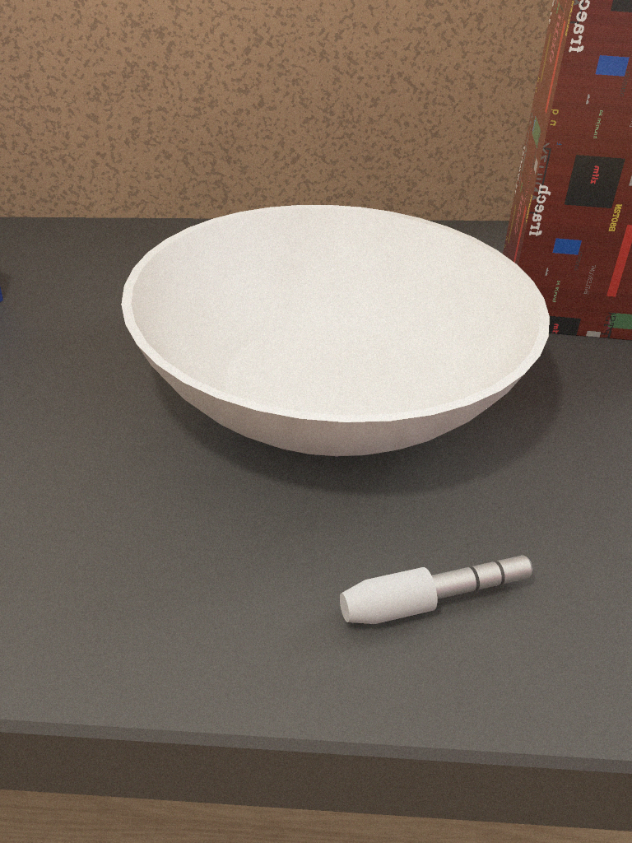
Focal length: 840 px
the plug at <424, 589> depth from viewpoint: 8.5 inches
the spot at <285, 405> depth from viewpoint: 11.2 inches
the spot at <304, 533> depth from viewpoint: 9.6 inches
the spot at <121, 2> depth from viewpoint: 13.6 inches
